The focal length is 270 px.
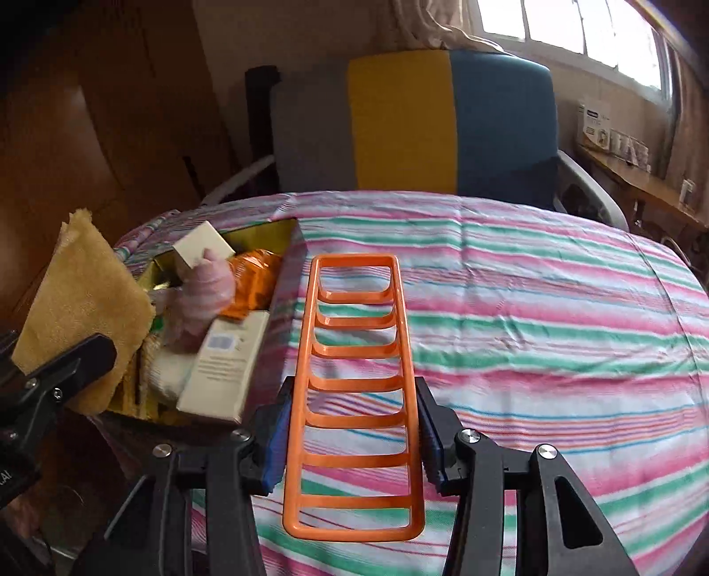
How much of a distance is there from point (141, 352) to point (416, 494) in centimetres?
27.3

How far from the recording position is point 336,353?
0.130 metres

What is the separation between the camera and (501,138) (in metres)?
0.669

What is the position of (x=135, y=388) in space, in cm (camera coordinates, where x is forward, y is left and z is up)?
(20.0, 21.7, -7.7)

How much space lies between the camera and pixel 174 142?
942mm

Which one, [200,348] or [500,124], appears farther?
[500,124]

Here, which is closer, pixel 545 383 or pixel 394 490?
pixel 394 490

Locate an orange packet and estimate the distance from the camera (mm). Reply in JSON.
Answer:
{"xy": [254, 280], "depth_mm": 238}

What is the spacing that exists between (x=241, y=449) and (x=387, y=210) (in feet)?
1.331

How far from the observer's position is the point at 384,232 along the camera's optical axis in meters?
0.371

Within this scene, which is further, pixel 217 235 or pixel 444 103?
pixel 444 103

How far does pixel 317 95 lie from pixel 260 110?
33.7 centimetres

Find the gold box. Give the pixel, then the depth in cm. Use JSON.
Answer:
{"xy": [288, 282], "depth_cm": 26.9}

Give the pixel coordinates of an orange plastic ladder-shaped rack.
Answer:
(354, 390)

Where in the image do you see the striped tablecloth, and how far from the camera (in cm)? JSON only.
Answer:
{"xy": [532, 332], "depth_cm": 22.1}

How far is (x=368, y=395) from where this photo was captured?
0.206m

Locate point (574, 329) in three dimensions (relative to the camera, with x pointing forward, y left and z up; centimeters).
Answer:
(21.1, -22.7, -1.9)

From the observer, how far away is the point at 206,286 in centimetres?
20.1

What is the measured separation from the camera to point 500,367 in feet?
0.669

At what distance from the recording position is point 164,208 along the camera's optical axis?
1.004 m

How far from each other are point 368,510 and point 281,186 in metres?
1.221
